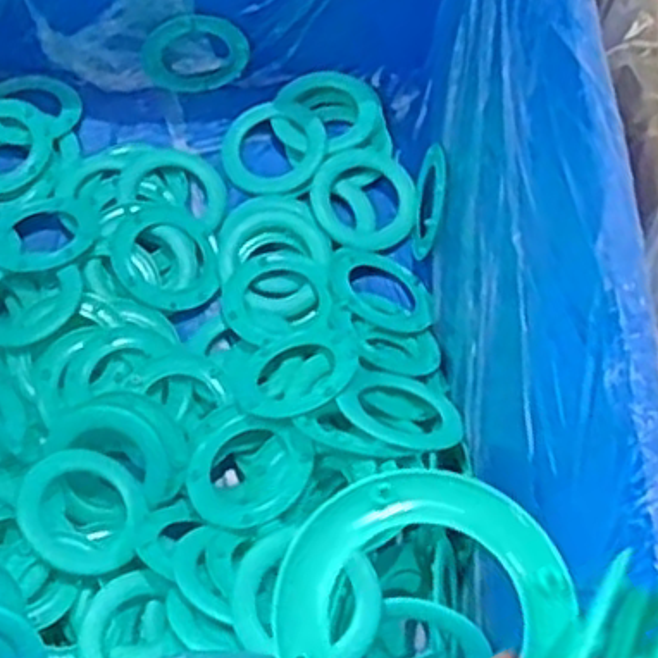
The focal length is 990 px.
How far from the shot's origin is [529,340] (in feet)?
2.163

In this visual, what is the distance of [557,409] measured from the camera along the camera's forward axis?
0.615 metres

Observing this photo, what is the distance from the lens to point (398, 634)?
0.793m

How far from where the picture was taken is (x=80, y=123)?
99.9cm

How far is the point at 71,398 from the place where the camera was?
83.3 cm

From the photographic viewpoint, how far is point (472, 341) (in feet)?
2.666

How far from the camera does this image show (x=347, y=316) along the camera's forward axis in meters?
0.885

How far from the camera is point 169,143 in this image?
1.001 m

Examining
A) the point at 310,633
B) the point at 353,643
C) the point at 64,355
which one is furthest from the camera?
the point at 64,355

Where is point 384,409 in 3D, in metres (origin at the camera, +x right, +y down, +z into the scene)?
(0.045, 0.066, 0.819)

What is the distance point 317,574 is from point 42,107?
79.5 cm

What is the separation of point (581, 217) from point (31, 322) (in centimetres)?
49.6

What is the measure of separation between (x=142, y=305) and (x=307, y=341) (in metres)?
0.152

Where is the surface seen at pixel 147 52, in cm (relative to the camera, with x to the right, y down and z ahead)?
(-18.2, -27.7, 98.8)

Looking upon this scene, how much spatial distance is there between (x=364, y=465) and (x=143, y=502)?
0.187 m

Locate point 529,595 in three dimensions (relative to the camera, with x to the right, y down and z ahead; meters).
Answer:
(0.072, 0.096, 0.361)

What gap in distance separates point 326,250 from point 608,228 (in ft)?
1.351

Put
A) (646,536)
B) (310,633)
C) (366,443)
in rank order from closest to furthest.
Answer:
(310,633), (646,536), (366,443)

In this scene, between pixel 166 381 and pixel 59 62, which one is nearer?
pixel 166 381

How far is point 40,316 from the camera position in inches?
34.08

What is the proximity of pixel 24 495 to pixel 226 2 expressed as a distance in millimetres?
503

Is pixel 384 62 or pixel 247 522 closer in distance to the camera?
pixel 247 522

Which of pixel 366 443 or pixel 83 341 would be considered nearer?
pixel 366 443
